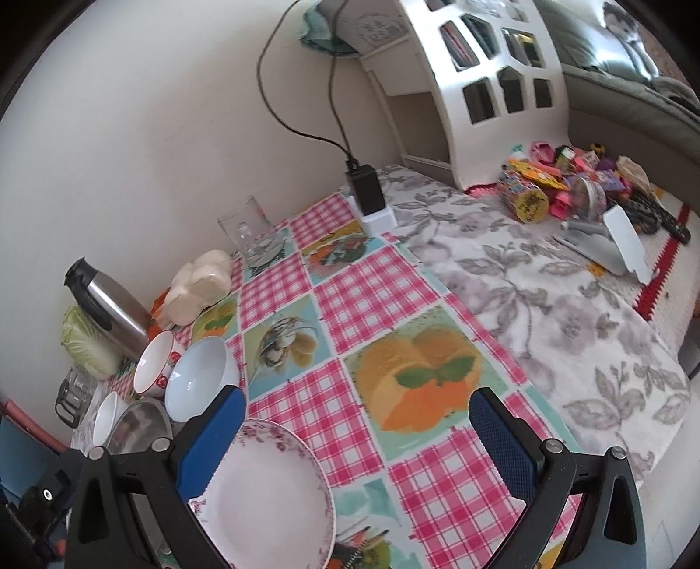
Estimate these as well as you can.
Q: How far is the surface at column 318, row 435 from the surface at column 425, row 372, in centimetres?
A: 11.3 centimetres
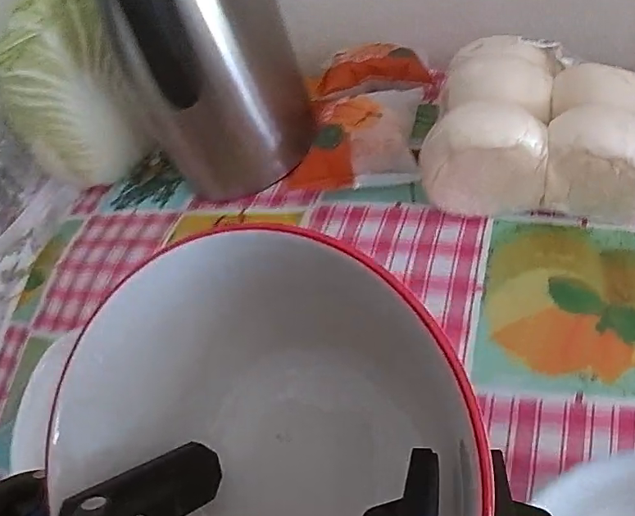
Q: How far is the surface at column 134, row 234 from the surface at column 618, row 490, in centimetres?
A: 39.7 centimetres
